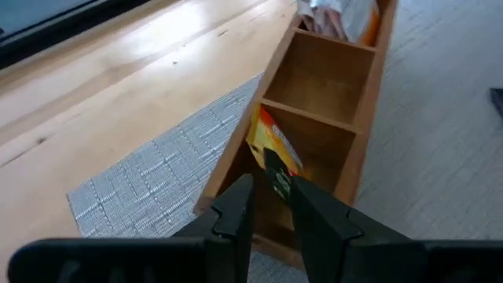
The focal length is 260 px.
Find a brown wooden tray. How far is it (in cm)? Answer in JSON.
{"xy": [317, 93], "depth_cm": 22.0}
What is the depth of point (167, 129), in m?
0.22
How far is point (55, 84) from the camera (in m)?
0.25
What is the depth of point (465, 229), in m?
0.17
